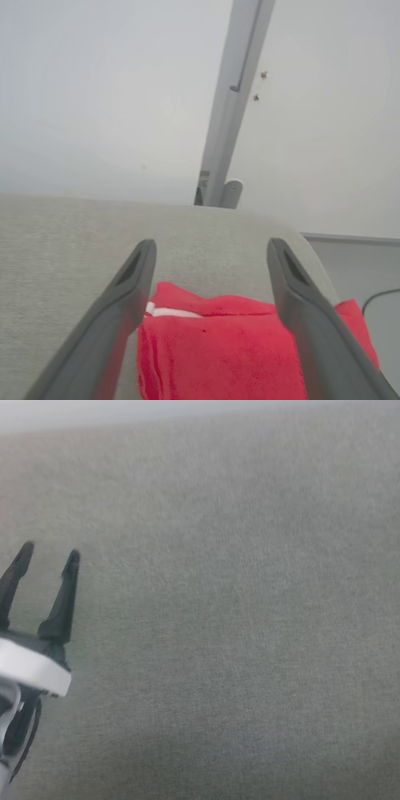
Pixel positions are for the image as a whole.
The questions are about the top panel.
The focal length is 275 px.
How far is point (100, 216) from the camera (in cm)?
35.1
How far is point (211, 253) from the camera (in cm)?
34.7
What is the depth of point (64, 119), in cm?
44.3
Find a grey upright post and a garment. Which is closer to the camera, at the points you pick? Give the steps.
Grey upright post: at (233, 100), depth: about 51.3 cm
Garment: at (211, 349), depth: about 22.1 cm
Compare the depths: 22.1 < 51.3
Answer: garment
